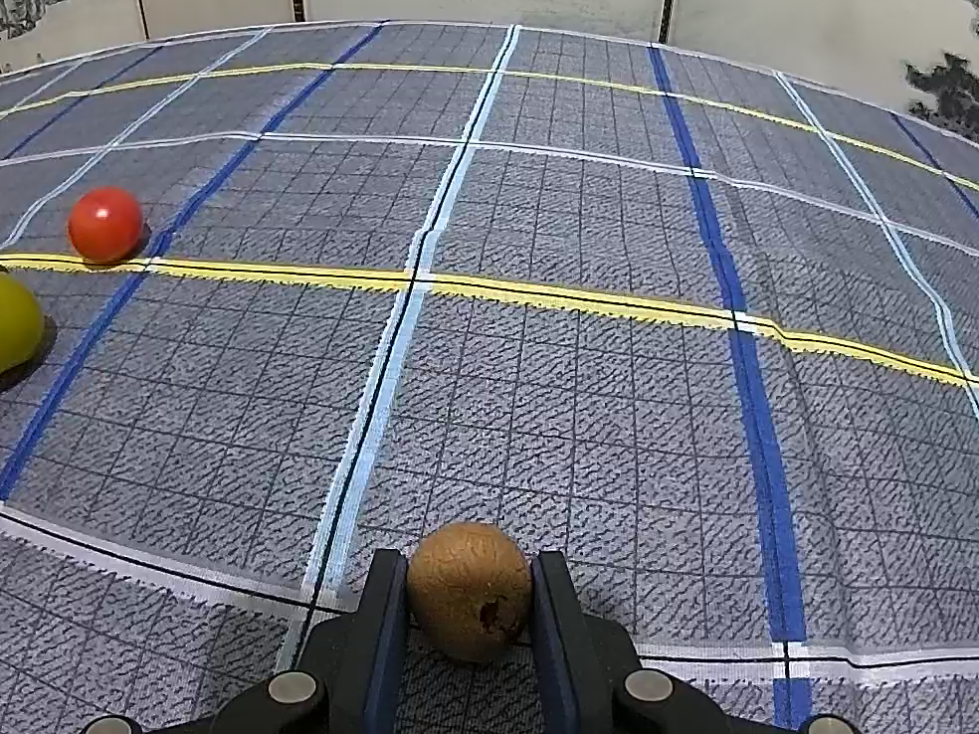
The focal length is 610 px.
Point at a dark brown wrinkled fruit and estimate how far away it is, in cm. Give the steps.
Location: (467, 585)
Opposite edges: (422, 541), (516, 636)
Apparent size = √((516 - 422)² + (636 - 541)²) = 134 px
Real size ≈ 2.5 cm
Depth = focal length × real size / apparent size = 610 × 2.5 / 134 = 11.4 cm
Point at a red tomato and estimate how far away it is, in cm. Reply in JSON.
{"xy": [107, 217], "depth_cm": 19.0}
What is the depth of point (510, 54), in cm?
35.5
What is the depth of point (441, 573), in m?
0.11
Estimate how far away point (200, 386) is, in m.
0.17
